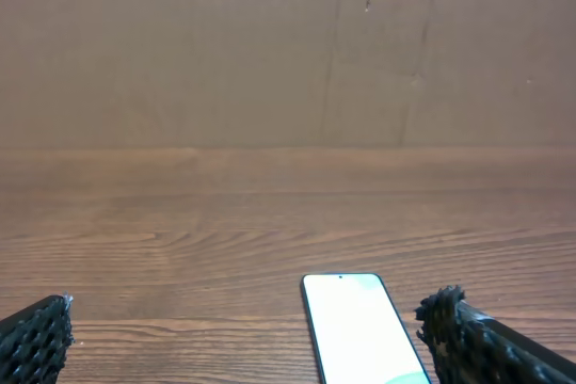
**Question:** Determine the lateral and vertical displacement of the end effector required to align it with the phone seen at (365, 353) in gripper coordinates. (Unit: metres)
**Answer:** right: 0.095m and down: 0.151m

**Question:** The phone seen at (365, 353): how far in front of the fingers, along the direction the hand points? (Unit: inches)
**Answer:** 4.3in

